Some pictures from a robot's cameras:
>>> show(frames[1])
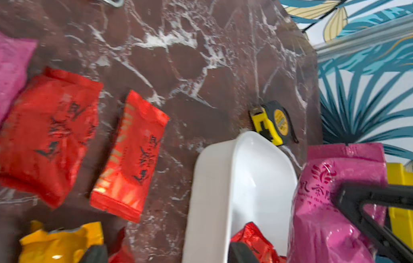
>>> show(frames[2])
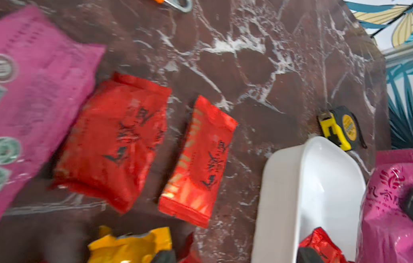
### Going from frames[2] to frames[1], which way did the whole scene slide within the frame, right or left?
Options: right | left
left

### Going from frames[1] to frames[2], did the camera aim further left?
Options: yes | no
yes

